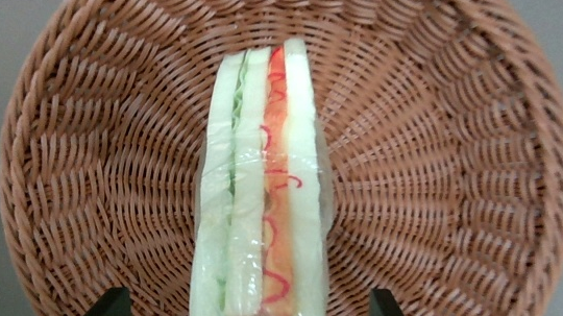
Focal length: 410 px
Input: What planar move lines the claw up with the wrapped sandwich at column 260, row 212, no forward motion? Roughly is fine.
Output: Right 0 cm, up 4 cm.
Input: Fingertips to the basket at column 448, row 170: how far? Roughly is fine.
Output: Roughly 14 cm.
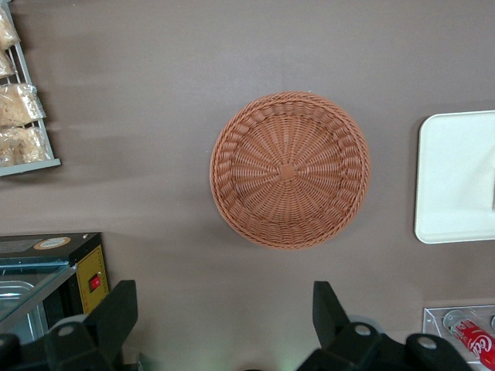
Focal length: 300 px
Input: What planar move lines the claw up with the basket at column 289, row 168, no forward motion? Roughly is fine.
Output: Right 9 cm, up 2 cm.
